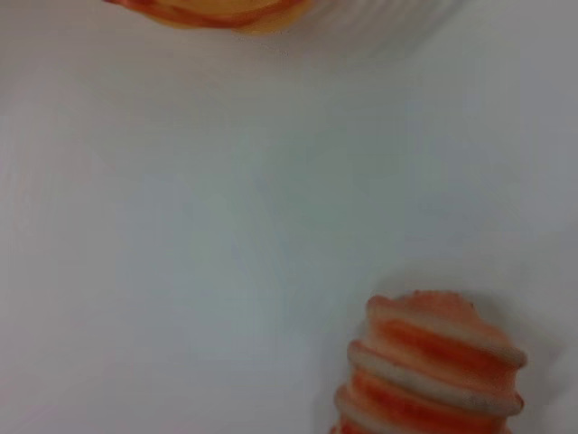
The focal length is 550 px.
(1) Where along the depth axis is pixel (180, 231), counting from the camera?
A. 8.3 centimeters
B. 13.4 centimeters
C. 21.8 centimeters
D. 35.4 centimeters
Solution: C
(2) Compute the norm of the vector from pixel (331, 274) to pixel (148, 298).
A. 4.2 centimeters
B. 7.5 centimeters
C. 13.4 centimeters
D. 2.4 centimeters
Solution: B
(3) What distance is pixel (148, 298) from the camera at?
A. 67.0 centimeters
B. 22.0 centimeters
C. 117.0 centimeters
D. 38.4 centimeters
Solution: B
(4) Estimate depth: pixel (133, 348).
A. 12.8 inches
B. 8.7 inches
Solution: B
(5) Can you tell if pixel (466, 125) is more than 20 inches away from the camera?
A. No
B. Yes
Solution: A
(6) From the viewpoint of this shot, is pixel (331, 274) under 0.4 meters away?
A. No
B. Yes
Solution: B
